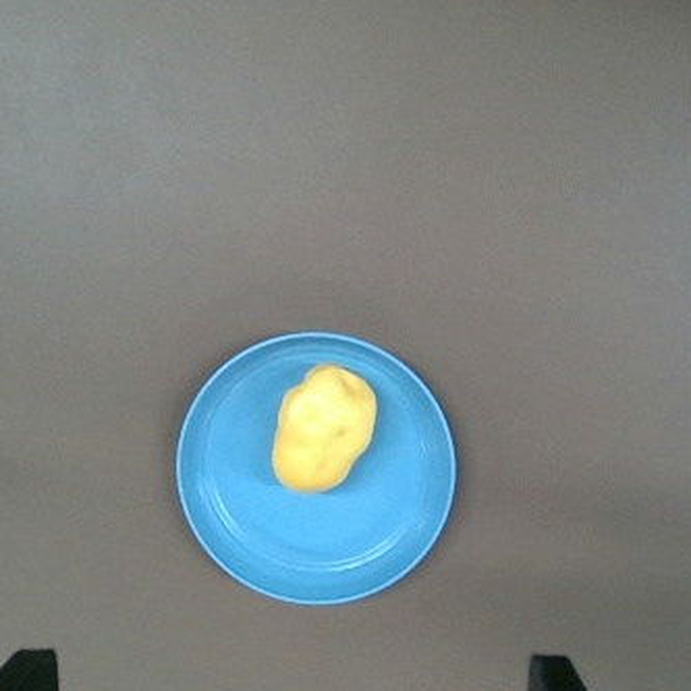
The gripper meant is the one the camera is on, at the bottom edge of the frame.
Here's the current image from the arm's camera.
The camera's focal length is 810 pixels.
What's the forward offset of the blue plate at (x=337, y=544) from the fingertips along the tool axis? Tell me briefly.
Approximately 429 mm.
